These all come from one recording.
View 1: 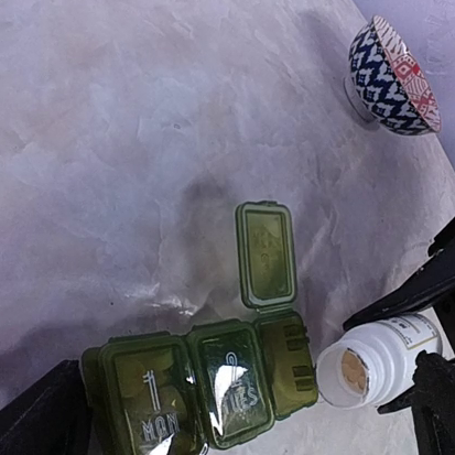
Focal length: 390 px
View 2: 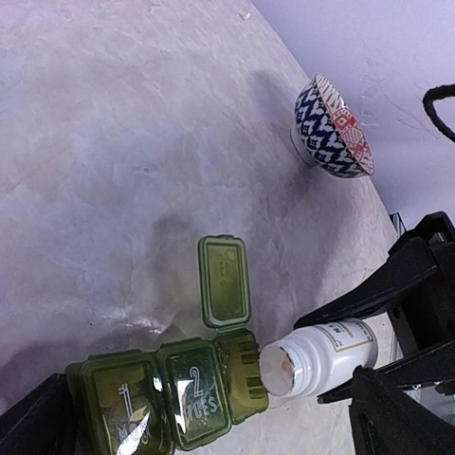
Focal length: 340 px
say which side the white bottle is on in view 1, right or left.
right
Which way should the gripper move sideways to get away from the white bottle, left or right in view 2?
left
